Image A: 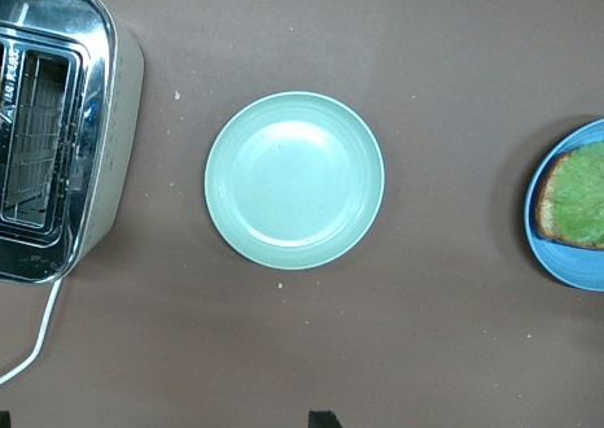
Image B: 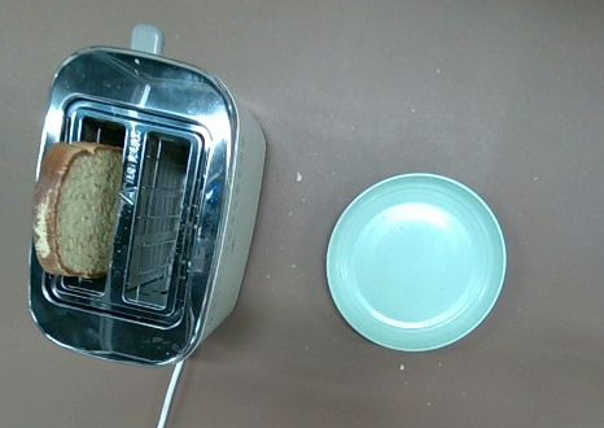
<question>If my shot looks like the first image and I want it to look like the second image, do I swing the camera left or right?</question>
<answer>left</answer>
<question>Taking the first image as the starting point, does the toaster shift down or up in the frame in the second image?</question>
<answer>down</answer>
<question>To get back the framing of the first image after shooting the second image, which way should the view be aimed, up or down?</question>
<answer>down</answer>
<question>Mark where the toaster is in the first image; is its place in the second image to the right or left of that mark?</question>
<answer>right</answer>
